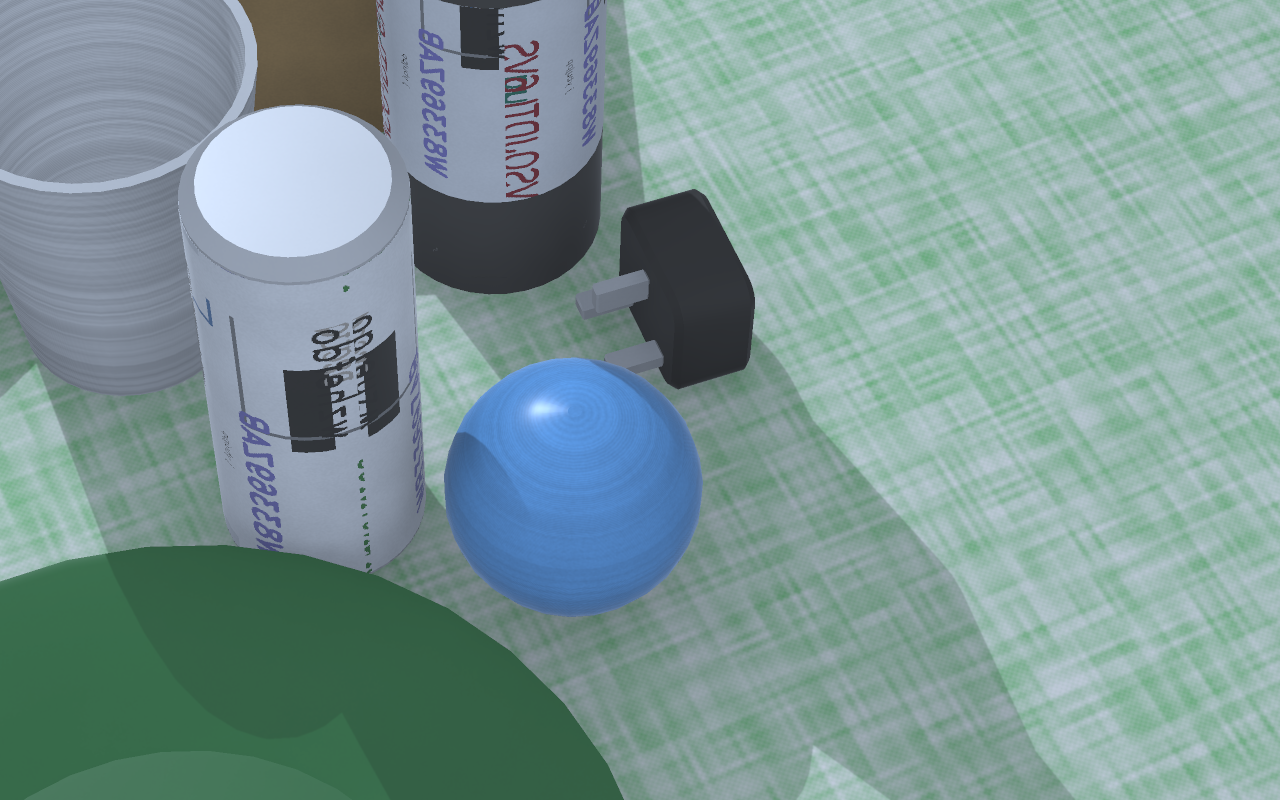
The plug at (678, 292) and the ball at (573, 487) sit about 8.5 cm from each other.
The segment joining the can at (308, 332) and the cup at (102, 125) has a length of 15.6 cm.
From the camera's viewpoint, the farther of the can at (308, 332) and the cup at (102, 125) is the cup.
The plug at (678, 292) is at a depth of 79.5 cm.
The estimated depth of the spot at pixel (668, 467) from the camera is 74.2 cm.
